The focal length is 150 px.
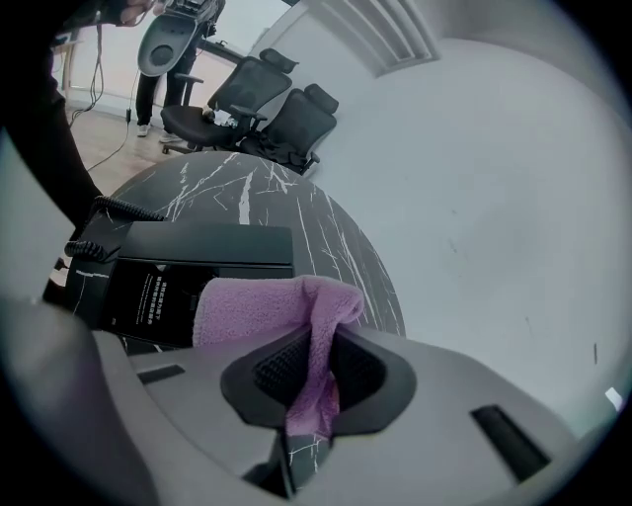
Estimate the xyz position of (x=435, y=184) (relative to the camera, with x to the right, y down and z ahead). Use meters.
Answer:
(0.504, -0.290, 0.518)

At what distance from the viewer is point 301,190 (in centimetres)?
44.3

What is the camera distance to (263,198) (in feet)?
1.004

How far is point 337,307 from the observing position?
9.7 cm

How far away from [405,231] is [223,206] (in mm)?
646

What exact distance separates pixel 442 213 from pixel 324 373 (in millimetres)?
673

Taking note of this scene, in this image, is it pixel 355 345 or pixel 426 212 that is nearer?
pixel 355 345

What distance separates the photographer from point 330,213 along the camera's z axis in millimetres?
496

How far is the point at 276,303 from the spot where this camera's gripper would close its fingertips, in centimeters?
2.8

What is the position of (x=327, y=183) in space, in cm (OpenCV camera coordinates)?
(5.8, -50.1, 104.1)

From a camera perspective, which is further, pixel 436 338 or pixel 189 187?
pixel 436 338

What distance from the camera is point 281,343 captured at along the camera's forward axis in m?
0.076

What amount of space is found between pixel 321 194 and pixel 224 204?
14.68 inches

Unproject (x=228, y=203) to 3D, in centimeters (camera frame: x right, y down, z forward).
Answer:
(-16.2, -8.6, 23.6)

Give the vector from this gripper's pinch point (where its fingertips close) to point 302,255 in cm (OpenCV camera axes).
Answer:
(-2.7, -4.5, 19.7)

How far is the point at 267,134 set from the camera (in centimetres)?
105.8

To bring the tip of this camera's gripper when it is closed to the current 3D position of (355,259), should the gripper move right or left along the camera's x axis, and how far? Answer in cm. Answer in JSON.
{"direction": "right", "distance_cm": 12.0}

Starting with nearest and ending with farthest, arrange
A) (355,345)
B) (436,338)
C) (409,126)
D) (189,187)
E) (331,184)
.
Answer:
(355,345), (189,187), (436,338), (409,126), (331,184)

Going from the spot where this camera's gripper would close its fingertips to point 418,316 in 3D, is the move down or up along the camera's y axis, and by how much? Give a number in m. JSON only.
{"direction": "down", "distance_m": 0.192}

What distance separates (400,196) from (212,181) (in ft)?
2.369

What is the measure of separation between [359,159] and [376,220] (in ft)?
1.567

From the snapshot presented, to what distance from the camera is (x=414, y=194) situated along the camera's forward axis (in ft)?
1.926

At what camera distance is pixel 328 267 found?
0.343 metres

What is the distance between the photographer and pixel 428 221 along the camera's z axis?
52.7cm

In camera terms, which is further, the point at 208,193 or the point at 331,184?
the point at 331,184

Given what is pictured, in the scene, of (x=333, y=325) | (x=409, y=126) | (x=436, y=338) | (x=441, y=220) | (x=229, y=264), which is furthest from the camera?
(x=409, y=126)

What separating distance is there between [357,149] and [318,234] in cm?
87.5
